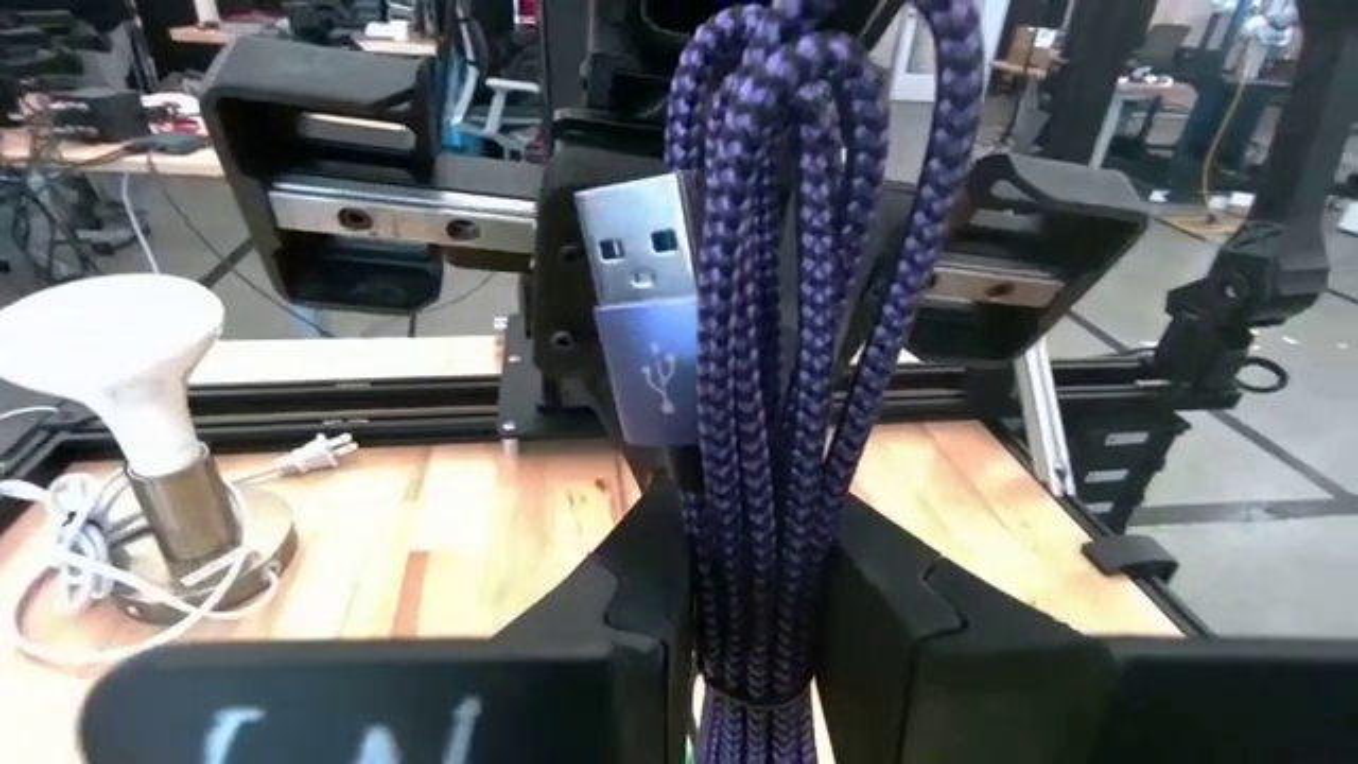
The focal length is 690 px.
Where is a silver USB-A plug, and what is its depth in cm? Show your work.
Pixel: (639, 223)
Edges: (630, 181), (675, 444)
Size in the image = sqrt((675 - 630)^2 + (444 - 181)^2) = 267 px
Actual size: about 3.3 cm
Depth = focal length * actual size / size in the image = 690 * 3.3 / 267 = 8.5 cm
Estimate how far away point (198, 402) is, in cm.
53.5
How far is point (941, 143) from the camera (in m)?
0.069
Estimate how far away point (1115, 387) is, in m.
0.682
